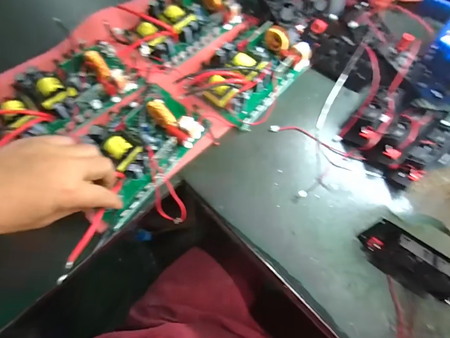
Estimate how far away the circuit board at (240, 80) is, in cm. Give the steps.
Endpoints: (215, 108), (308, 47)
Actual size ≈ 18.3 cm
Apparent size = √((308 - 215)² + (108 - 47)²) = 111 px
Focal length ≈ 260 px
Distance from the camera = focal length × actual size / apparent size = 260 × 18.3 / 111 = 42.9 cm
